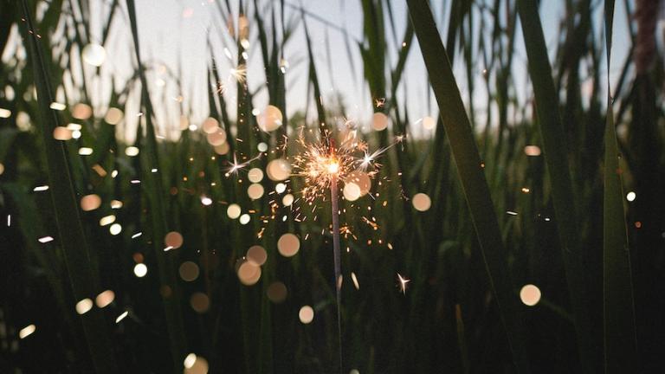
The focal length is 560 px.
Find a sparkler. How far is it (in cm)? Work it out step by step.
Position in the image: (327, 178)
Edges: (329, 133), (339, 365)
Size in the image = sqrt((339 - 329)**2 + (365 - 133)**2) = 232 px
True size ~ 15.5 cm
Distance from the camera = focal length * true size / size in the image = 560 * 15.5 / 232 = 37.4 cm
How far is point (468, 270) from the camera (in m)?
0.389
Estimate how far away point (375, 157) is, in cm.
37.7
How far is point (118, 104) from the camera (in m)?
0.444
